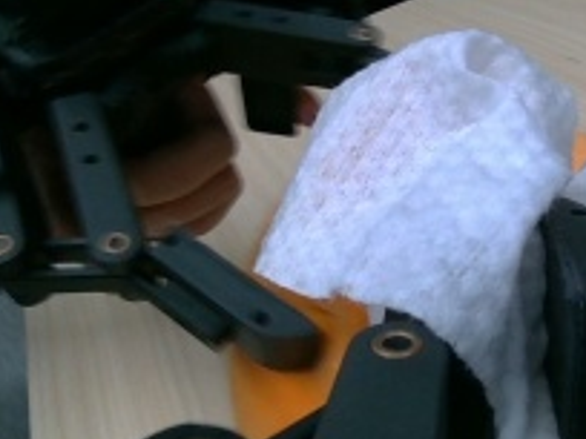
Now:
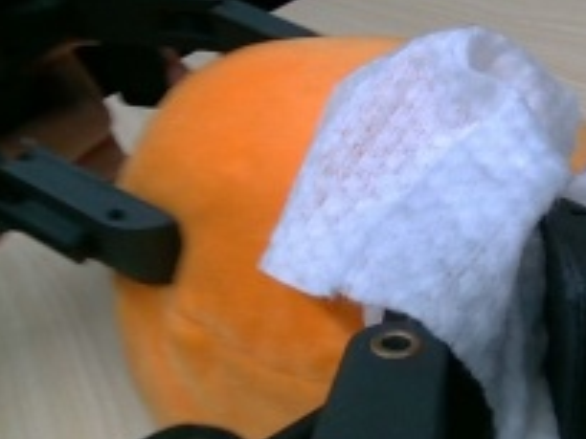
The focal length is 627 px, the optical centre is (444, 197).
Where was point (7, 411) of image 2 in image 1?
[91, 398]
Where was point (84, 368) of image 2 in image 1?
[169, 365]
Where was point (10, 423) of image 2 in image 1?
[94, 410]
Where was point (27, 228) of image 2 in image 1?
moved
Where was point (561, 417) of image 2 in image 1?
on the gripper
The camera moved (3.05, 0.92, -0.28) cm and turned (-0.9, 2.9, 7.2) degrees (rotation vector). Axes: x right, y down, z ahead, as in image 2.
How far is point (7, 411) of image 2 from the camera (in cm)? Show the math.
In image 1: (91, 398)
Lens distortion: small
Without the rotation = (91, 398) rotated by (0.9, -2.9, -7.2) degrees = (79, 439)
Disparity in x = 79 − 7 = 72 px
Pixels from centre = 79 − 444 = -365 px
Depth = (focal length × move right − pixels from centre × move ahead) ÷ disparity = (627 × 3.05 − (-365) × (-0.28)) ÷ 72 = (1912.35 − 102.2) ÷ 72 = 1810.15 ÷ 72 = 25.1 cm
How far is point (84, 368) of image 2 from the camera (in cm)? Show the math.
In image 1: (169, 365)
Lens distortion: small
Without the rotation = (169, 365) rotated by (0.9, -2.9, -7.2) degrees = (155, 394)
Disparity in x = 155 − 84 = 71 px
Pixels from centre = 155 − 444 = -289 px
Depth = (focal length × move right − pixels from centre × move ahead) ÷ disparity = (627 × 3.05 − (-289) × (-0.28)) ÷ 71 = (1912.35 − 80.92) ÷ 71 = 1831.43 ÷ 71 = 25.8 cm
